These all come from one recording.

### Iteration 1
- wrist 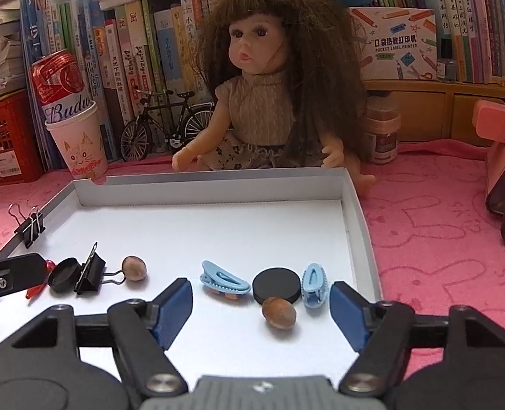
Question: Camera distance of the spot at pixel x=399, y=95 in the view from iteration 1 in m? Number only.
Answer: 0.392


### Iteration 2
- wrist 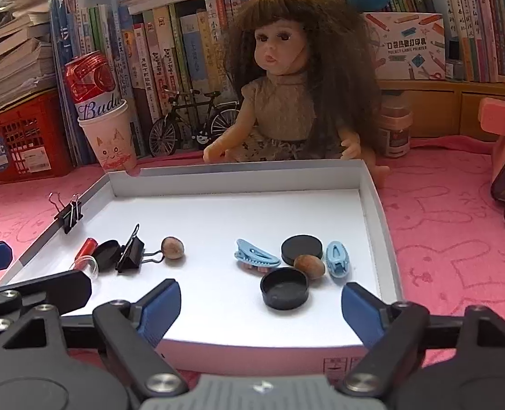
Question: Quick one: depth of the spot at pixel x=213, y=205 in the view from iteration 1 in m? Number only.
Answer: 0.334

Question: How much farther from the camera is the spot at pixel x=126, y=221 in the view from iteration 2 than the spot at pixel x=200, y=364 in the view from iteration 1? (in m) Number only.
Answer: 0.166

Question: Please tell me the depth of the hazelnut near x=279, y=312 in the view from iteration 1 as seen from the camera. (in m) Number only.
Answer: 0.195

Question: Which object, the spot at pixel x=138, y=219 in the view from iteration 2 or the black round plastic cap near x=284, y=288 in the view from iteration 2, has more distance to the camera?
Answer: spot at pixel x=138, y=219 in the view from iteration 2

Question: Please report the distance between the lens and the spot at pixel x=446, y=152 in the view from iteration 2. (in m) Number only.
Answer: 0.410

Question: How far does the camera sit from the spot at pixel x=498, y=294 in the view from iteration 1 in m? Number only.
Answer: 0.193

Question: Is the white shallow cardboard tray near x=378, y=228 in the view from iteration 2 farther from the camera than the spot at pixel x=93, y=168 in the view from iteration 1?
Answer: no

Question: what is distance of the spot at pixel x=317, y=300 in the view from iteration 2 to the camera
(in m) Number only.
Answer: 0.226

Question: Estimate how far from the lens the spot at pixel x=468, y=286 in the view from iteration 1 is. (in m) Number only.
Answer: 0.206

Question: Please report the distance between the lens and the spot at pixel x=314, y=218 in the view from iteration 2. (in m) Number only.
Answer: 0.310

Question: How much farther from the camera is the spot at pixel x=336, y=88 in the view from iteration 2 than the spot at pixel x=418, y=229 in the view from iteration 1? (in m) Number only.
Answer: 0.073

